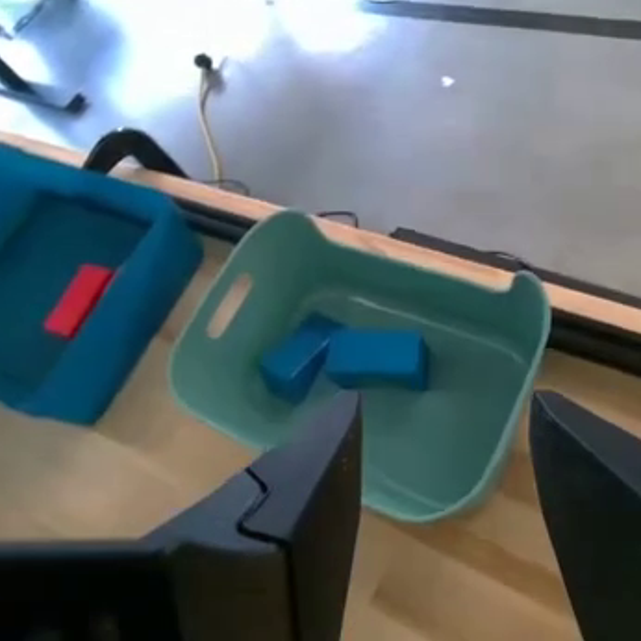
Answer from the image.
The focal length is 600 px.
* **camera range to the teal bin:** 0.377 m.
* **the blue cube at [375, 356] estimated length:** 0.065 m.
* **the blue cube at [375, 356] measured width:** 0.034 m.
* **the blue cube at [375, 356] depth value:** 0.377 m.
